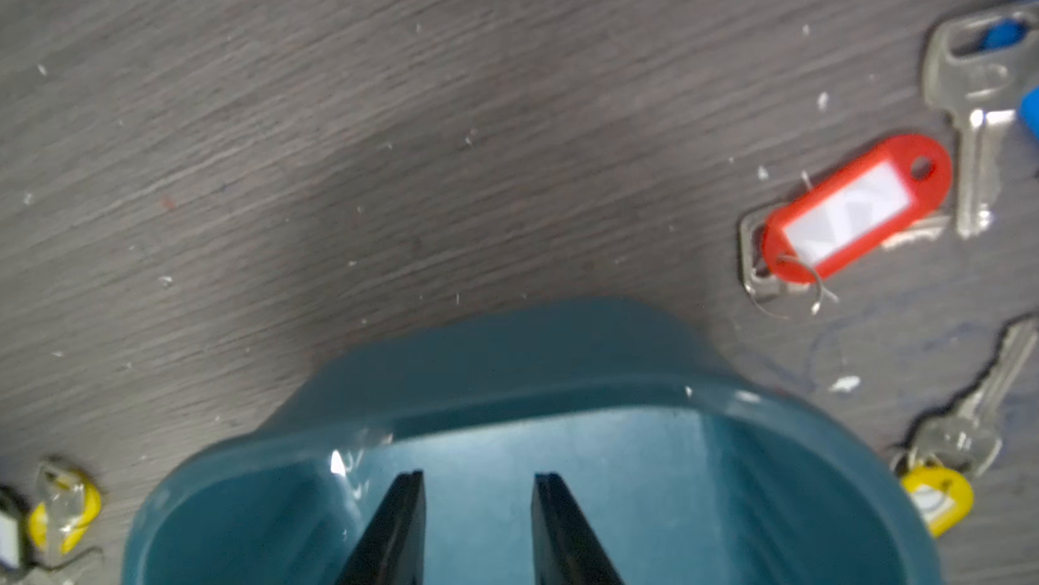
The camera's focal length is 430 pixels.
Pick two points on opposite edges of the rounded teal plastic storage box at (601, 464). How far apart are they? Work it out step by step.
Real span ≈ 12.1 cm
Edge pixels: (183, 464), (882, 464)
Apparent span = 882 − 183 = 699 px
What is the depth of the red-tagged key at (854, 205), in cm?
11.8
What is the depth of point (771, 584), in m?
0.13
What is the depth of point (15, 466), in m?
0.19
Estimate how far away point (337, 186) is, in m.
0.14
